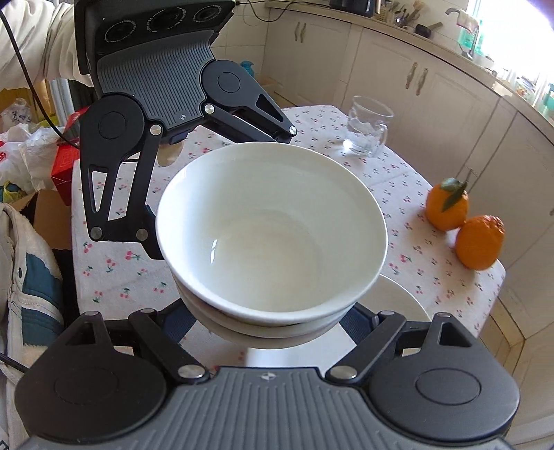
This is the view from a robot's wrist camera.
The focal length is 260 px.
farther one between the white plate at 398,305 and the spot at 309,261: The white plate at 398,305.
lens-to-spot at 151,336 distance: 72mm.
